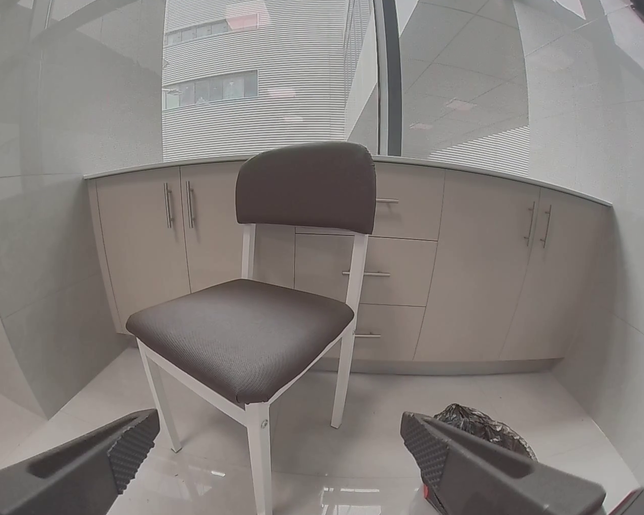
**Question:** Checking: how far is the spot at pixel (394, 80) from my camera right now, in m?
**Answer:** 1.083 metres

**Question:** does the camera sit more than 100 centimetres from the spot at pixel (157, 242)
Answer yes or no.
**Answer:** no

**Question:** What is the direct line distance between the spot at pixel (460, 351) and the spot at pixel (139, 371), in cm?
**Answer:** 127.5 centimetres

